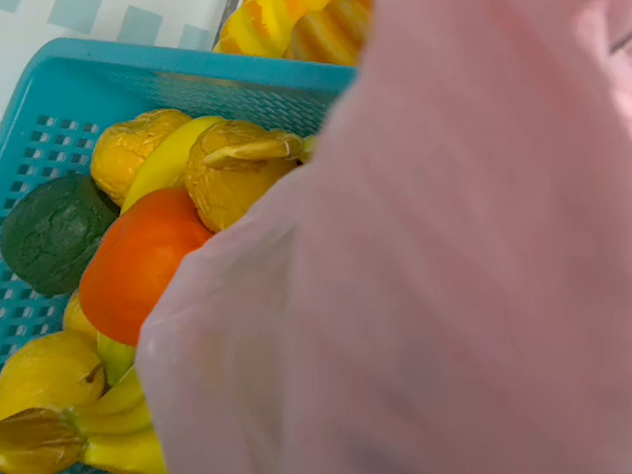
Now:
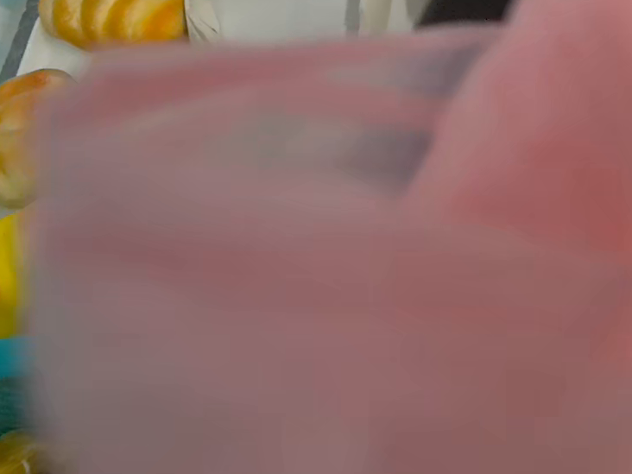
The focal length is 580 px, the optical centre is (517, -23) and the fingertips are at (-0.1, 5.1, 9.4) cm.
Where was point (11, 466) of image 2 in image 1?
[278, 143]
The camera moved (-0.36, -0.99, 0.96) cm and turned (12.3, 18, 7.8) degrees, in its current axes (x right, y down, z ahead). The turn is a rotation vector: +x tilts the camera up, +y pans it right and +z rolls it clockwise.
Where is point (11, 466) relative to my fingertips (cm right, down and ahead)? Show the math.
Match in image 1: (278, 143)
Lens distortion: small, but non-square pixels can throw off triangulation
Depth ≈ 20.2 cm
Right of the camera ≈ -17.7 cm
Down from the camera ≈ 16.0 cm
Offset = (right, down, depth) - fingertips = (-17.7, 16.0, 20.2) - (-0.1, 5.1, 9.4) = (-17.6, 10.9, 10.8) cm
Between the fingers? no
